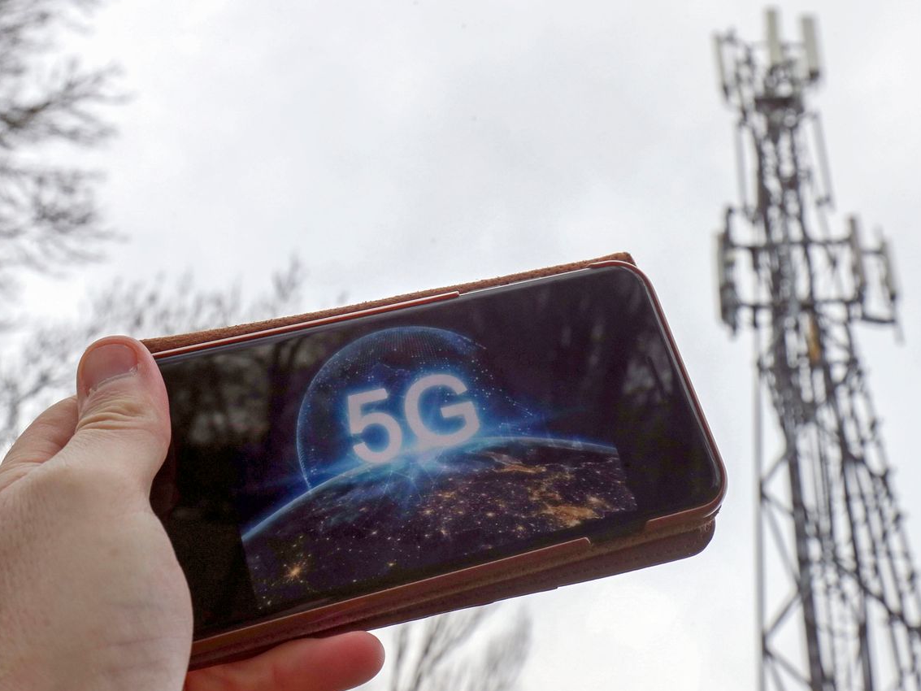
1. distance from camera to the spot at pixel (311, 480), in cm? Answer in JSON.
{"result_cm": 28.2}
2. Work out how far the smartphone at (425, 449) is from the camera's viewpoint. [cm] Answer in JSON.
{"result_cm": 28.4}
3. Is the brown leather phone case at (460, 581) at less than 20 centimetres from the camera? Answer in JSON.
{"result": false}
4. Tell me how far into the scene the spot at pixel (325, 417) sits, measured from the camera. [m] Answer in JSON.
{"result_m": 0.288}
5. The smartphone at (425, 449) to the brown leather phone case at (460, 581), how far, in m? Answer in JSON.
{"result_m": 0.035}
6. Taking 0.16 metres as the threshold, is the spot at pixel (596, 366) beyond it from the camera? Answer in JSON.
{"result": true}
